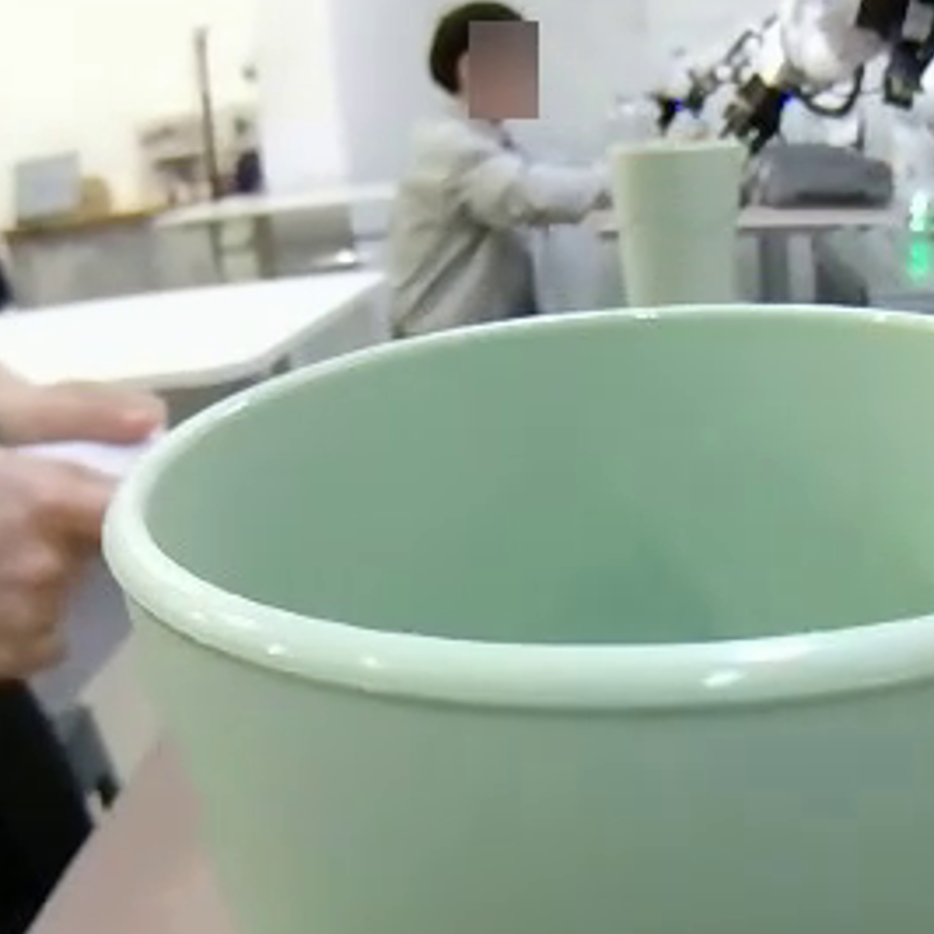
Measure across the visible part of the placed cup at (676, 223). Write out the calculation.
Physical size ~ 7.4 cm
Opposite edges: (620, 223), (736, 223)
Size in pixels = 736 - 620 = 116 px
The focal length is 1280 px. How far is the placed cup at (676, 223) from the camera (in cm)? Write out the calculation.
Depth = focal length * physical size / size in pixels = 1280 * 7.4 / 116 = 81.7 cm
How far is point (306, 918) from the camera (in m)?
0.071
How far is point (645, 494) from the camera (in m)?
0.125
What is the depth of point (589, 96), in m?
4.916
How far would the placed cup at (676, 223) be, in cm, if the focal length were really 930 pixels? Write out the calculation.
Depth = focal length * physical size / size in pixels = 930 * 7.4 / 116 = 59.3 cm
